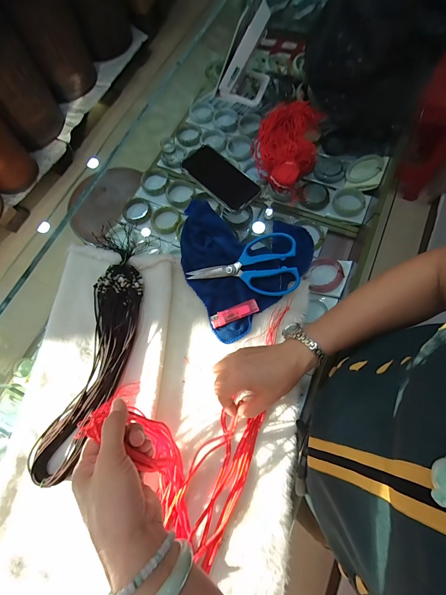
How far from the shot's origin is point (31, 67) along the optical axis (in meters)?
1.32

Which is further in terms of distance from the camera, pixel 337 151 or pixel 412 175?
pixel 412 175

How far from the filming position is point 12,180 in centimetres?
135.3

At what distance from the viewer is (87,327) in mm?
447

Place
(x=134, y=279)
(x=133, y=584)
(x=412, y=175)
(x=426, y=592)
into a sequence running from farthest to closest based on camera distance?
(x=412, y=175)
(x=134, y=279)
(x=133, y=584)
(x=426, y=592)

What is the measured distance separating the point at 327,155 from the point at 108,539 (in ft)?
2.55

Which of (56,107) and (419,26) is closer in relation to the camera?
(419,26)

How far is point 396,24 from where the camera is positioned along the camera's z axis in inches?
15.91

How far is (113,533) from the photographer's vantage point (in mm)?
210

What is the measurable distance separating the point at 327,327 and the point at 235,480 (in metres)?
0.25

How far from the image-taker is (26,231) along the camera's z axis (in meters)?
1.57

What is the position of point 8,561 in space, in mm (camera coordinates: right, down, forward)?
(-269, 332, 351)

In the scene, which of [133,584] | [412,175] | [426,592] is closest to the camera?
[426,592]

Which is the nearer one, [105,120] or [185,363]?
[185,363]

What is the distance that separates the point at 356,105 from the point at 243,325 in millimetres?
520

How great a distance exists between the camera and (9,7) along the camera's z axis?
43.96 inches

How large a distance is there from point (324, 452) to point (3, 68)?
166.0 centimetres

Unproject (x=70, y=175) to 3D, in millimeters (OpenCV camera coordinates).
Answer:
(-890, -711, 1624)

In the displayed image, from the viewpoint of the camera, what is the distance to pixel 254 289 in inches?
18.25

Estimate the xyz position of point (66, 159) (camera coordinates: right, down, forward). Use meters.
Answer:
(-0.865, -0.764, 1.543)

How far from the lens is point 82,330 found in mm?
446

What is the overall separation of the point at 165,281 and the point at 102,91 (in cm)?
166.8

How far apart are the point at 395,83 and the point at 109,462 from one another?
74.1 cm
